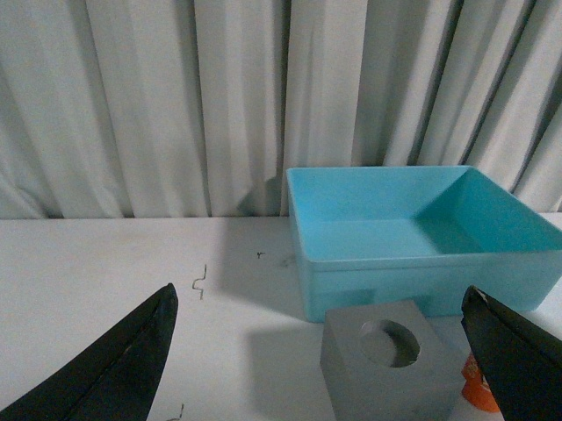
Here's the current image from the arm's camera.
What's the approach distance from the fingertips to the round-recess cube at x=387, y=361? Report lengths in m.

Projected onto the approach axis, the distance from the fingertips to the round-recess cube at x=387, y=361 comes to 0.115 m.

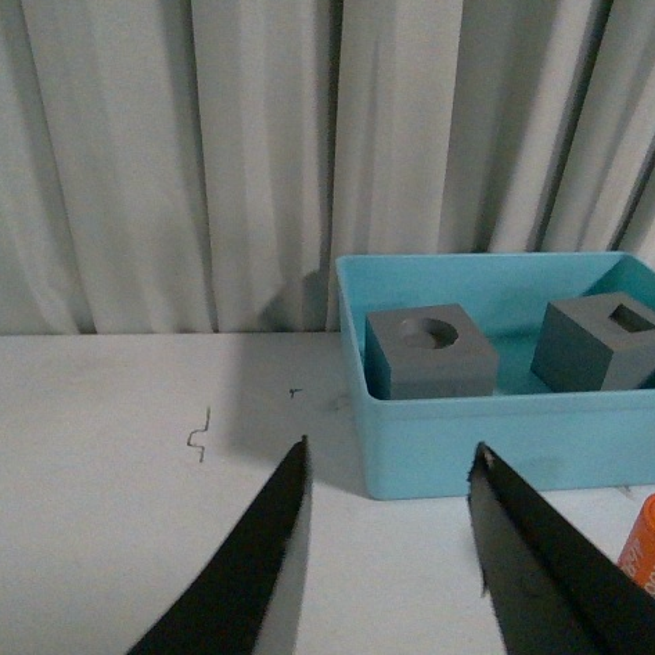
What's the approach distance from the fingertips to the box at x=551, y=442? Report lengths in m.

Projected onto the approach axis, the distance from the fingertips to the box at x=551, y=442 comes to 0.229 m.

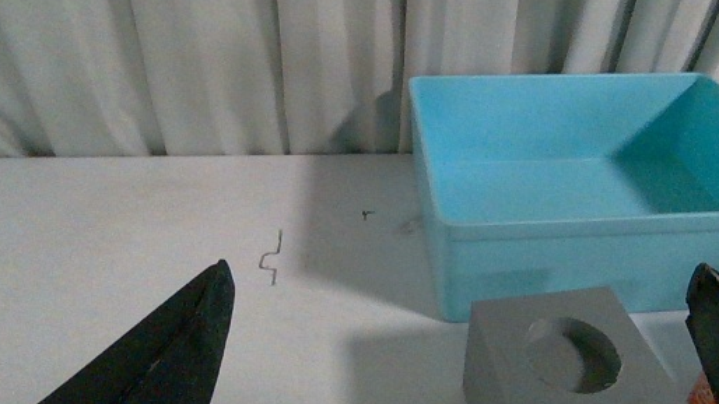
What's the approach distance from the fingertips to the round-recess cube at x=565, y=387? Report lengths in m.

Projected onto the approach axis, the distance from the fingertips to the round-recess cube at x=565, y=387 comes to 0.112 m.

